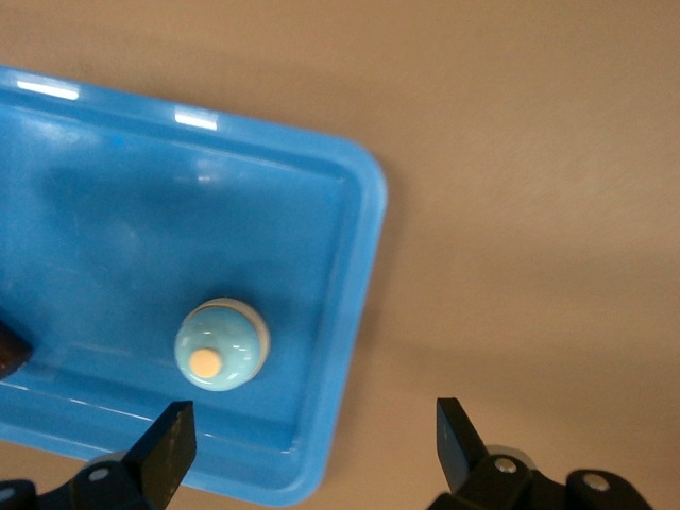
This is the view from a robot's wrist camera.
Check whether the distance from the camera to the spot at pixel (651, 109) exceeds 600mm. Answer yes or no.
no
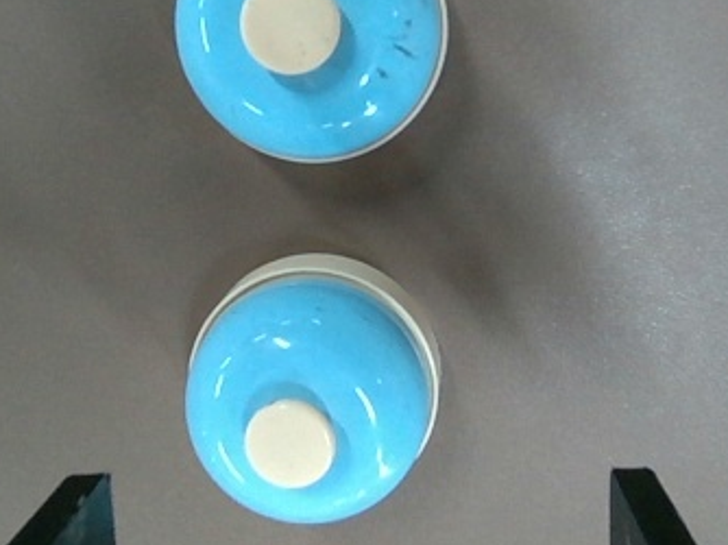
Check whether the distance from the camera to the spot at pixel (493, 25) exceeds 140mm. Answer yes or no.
yes
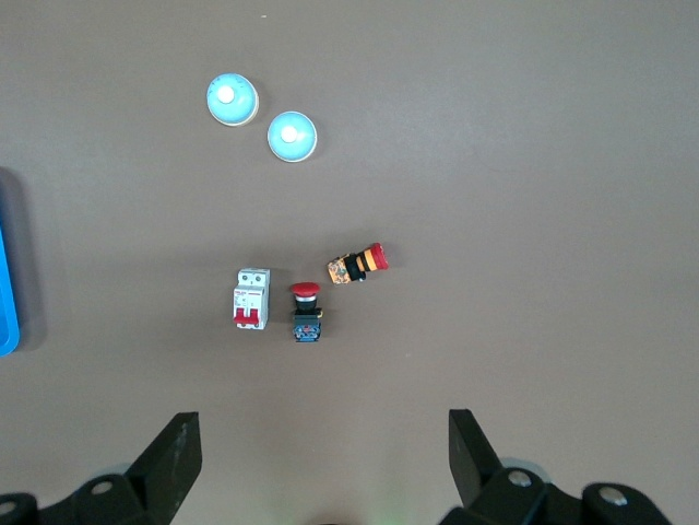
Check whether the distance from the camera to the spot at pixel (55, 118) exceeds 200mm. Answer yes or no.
yes
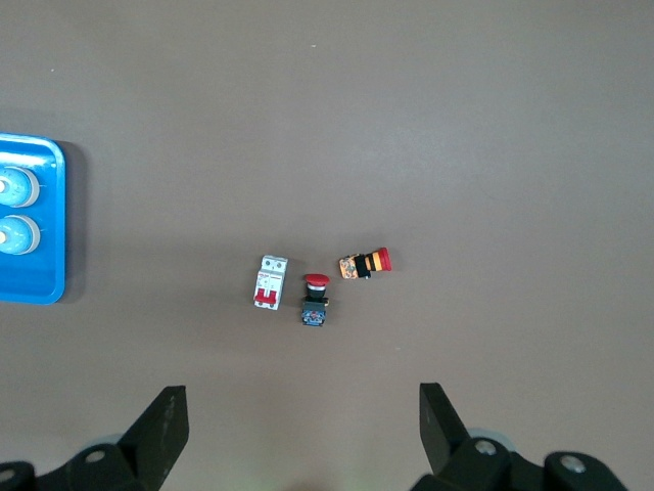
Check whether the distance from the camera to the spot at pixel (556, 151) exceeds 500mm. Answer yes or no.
yes
